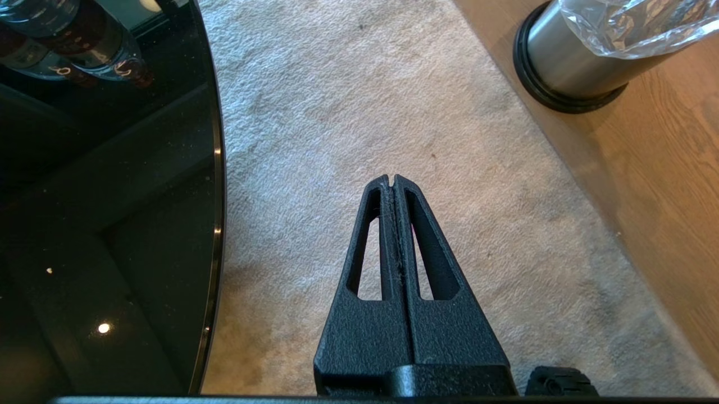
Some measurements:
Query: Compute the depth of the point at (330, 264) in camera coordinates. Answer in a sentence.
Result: Relative to the camera, the point at (330, 264) sits at a depth of 660 millimeters.
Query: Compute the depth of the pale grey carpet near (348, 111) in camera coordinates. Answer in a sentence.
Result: Relative to the camera, the pale grey carpet near (348, 111) sits at a depth of 691 millimeters.
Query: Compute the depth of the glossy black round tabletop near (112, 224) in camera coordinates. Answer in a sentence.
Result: Relative to the camera, the glossy black round tabletop near (112, 224) sits at a depth of 223 millimeters.
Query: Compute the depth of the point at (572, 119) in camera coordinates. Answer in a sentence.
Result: Relative to the camera, the point at (572, 119) sits at a depth of 702 millimeters.
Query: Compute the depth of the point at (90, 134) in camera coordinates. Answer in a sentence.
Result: Relative to the camera, the point at (90, 134) sits at a depth of 229 millimeters.
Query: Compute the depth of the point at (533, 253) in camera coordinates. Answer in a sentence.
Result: Relative to the camera, the point at (533, 253) sits at a depth of 669 millimeters.
